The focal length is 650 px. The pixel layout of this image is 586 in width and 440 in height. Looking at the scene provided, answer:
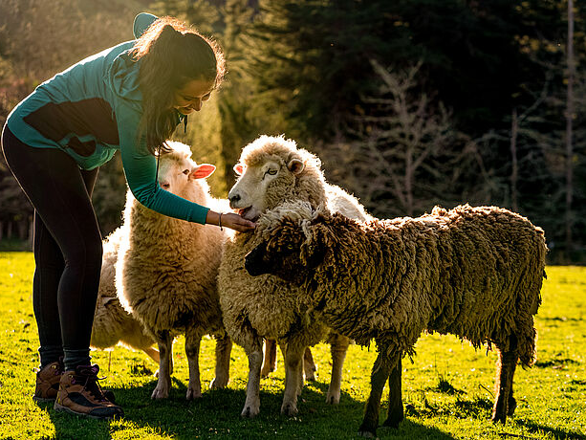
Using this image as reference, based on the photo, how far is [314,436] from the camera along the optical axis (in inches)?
163

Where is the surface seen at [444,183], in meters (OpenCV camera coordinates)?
(6.00, -1.45, 25.68)

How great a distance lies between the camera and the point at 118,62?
3.86m

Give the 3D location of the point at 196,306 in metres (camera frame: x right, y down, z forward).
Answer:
(-0.76, 0.68, 5.15)

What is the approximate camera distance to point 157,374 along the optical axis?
5887mm

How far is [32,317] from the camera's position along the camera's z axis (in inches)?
316

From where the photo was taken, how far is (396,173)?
1033 inches

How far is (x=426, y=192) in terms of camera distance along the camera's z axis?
2576 cm

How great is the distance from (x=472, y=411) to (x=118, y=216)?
21329 millimetres

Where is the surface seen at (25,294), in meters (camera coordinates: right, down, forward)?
(-3.91, 1.08, 9.60)

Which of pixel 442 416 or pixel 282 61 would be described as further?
pixel 282 61

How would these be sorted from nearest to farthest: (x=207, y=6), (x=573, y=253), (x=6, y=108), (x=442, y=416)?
1. (x=442, y=416)
2. (x=6, y=108)
3. (x=573, y=253)
4. (x=207, y=6)

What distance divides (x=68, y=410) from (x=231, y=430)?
104cm

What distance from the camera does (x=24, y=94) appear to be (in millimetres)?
20387

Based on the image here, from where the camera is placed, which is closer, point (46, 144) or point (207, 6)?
point (46, 144)

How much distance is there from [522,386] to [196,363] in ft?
9.97

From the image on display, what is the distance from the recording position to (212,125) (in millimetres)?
23976

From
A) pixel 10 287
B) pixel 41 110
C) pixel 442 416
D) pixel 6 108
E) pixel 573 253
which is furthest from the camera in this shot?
pixel 573 253

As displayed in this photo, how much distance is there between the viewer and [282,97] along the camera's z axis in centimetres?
2946

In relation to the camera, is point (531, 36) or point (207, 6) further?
point (207, 6)

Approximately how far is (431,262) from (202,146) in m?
19.3

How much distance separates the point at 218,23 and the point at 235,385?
59.0m

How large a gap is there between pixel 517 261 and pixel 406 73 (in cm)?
2301
